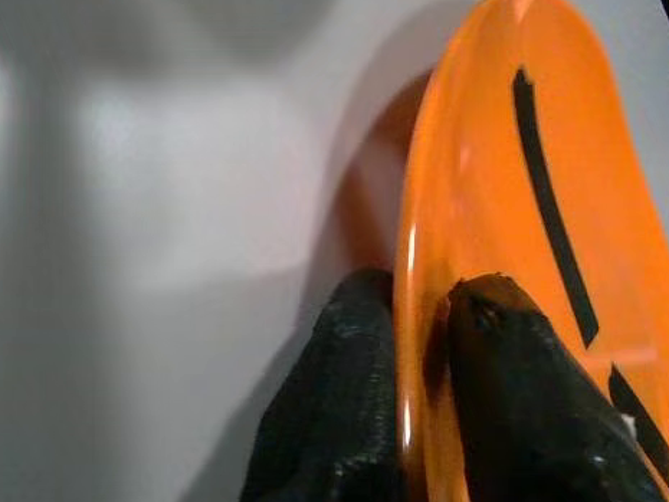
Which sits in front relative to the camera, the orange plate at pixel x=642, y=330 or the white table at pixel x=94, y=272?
the white table

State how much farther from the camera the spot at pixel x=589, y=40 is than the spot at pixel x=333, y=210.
2.9 inches

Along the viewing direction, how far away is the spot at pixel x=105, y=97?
3.3 inches

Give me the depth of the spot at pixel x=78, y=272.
3.0 inches

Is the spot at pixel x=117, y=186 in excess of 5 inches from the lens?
nope

